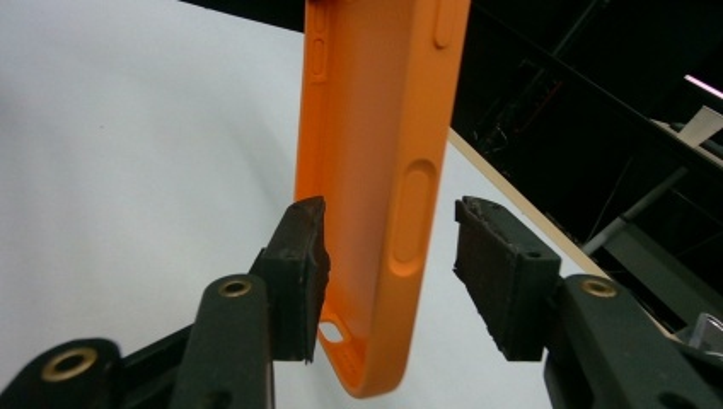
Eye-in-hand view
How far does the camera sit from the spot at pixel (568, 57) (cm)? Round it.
About 178 cm.

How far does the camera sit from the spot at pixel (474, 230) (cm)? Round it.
About 9 cm.

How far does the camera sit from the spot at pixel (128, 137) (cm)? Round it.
About 25 cm.

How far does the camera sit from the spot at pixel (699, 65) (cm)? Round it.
About 122 cm.

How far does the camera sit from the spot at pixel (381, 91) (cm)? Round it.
About 11 cm.

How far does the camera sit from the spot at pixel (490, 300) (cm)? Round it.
About 8 cm.

